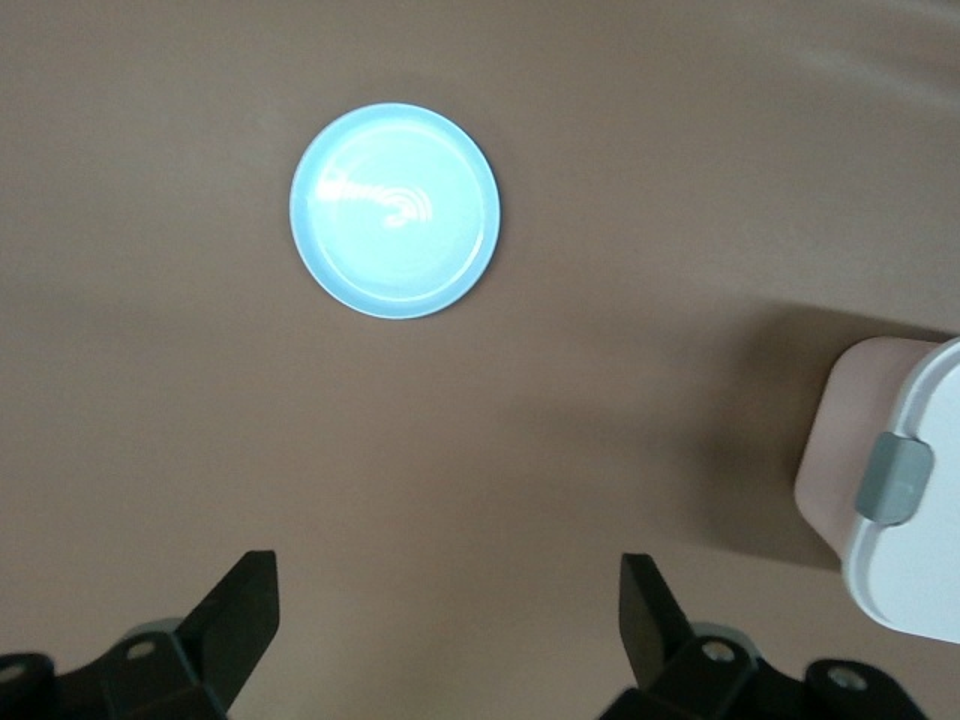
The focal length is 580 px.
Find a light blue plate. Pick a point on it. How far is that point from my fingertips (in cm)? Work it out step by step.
Where the fingertips would meet: at (448, 586), depth ≈ 16.4 cm
Light blue plate: at (395, 203), depth ≈ 52.1 cm
Ahead = object depth - fingertip depth = 52.1 - 16.4 = 35.7 cm
Right of the fingertips ≈ -7.0 cm
Down from the fingertips ≈ -20.9 cm
Straight-line distance = √(ahead² + right² + down²) = √(35.7² + (-7.0)² + (-20.9)²) = 42.0 cm
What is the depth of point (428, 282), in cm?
53.5
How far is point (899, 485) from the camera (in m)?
0.411
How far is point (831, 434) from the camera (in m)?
0.516
